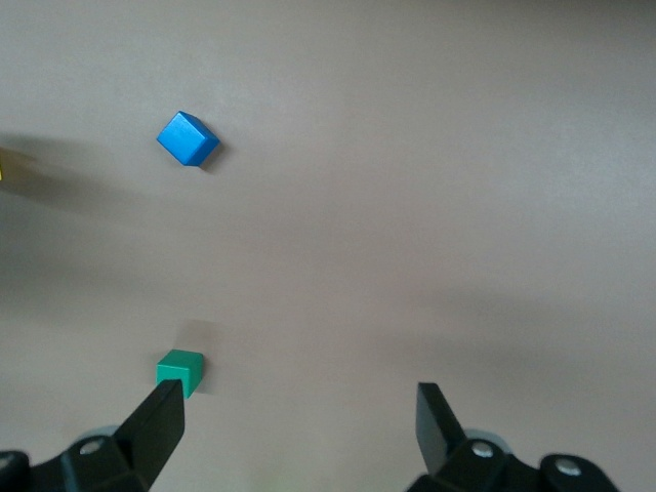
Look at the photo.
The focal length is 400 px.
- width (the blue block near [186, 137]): 2.4 in.
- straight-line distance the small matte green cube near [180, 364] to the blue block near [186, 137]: 12.5 in.
